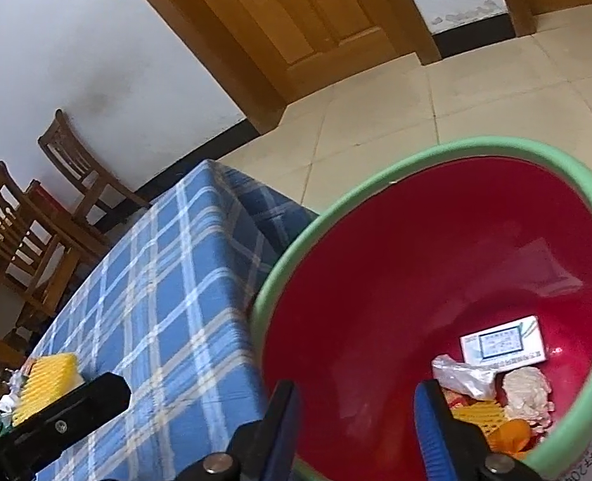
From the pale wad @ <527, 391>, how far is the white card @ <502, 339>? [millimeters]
68
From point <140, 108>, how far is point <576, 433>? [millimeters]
2290
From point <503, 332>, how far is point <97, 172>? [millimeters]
2427
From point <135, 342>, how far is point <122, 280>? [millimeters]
130
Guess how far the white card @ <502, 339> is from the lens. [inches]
13.9
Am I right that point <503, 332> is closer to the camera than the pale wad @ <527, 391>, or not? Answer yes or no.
No
